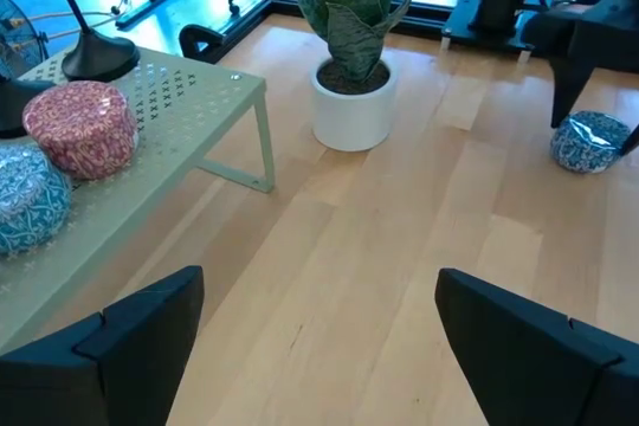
[request] Width across the pink tin, please.
[reply] Just about 2.2in.
[request] Give me the depth of the pink tin.
[reply] It's roughly 9.0in from the lens.
